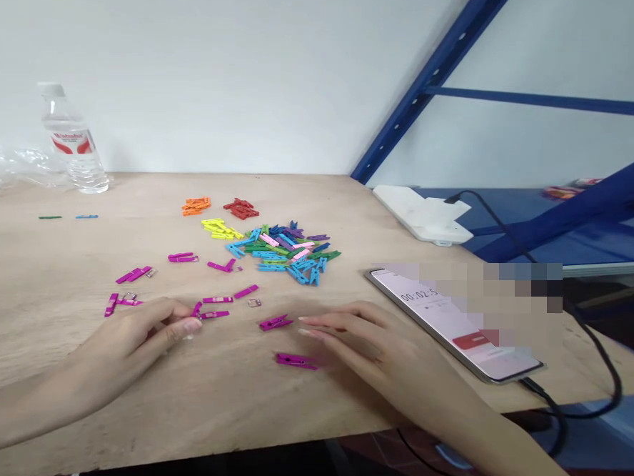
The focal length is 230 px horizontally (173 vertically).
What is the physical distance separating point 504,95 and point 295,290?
2.157ft

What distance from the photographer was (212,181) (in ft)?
1.616

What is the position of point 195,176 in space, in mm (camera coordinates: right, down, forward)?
(-277, -202, 494)

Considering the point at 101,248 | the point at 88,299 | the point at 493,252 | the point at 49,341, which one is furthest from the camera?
the point at 493,252

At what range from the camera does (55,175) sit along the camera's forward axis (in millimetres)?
293

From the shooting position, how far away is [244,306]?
0.259 metres

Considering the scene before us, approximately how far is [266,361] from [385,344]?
10.4 cm

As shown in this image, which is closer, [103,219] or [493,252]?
[103,219]

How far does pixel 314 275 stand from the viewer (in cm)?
33.4

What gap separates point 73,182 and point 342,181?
64.6cm

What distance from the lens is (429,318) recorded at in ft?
1.105

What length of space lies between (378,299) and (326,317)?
12.9cm

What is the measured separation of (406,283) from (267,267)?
182 millimetres

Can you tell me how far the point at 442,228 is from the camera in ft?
1.709

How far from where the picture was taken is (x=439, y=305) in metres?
0.362

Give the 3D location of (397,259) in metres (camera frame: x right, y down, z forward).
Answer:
(0.109, 0.042, 0.439)

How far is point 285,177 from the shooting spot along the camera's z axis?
0.623m

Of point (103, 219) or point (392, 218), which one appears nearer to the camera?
point (103, 219)

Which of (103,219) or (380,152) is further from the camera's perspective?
(380,152)

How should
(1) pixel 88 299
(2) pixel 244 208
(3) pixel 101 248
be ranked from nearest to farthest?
(1) pixel 88 299
(3) pixel 101 248
(2) pixel 244 208

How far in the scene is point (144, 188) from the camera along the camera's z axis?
38.4 cm

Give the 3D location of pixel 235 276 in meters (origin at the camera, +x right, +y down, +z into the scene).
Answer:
(-0.100, 0.068, 0.288)

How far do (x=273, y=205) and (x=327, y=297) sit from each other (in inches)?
9.88
